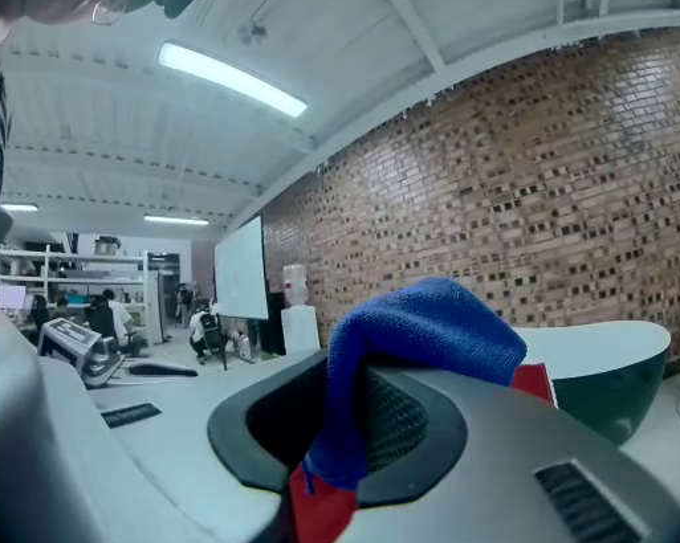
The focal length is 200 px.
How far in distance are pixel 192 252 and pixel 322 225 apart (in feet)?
16.512

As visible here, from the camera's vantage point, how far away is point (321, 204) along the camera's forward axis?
2.568 metres

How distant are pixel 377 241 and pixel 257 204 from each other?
3082mm

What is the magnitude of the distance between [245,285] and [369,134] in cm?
224.1

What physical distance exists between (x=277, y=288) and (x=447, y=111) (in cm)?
333.4

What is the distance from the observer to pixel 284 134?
234.0 centimetres

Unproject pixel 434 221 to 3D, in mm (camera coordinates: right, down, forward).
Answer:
(812, -418, 1596)

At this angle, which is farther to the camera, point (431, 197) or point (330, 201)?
point (330, 201)

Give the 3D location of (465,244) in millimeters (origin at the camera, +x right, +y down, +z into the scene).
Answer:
(998, -200, 1427)

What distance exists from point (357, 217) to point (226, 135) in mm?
2340

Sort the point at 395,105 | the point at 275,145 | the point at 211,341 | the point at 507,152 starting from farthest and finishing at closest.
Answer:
the point at 211,341, the point at 275,145, the point at 395,105, the point at 507,152

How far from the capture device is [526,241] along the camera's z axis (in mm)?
1127

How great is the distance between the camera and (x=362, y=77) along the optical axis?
5.507 feet

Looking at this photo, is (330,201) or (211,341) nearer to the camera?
(330,201)

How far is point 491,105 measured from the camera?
45.41 inches

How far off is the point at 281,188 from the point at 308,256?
4.821 feet

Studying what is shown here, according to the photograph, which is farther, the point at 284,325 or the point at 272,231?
the point at 272,231

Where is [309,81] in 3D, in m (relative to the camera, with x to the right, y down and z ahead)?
(-0.349, -2.131, 1.680)

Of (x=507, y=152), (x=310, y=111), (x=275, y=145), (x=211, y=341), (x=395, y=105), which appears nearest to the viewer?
(x=507, y=152)

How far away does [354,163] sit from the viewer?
217.1 centimetres

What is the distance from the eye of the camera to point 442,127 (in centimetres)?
147.3

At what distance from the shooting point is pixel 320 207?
2.580 m

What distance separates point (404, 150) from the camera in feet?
5.709
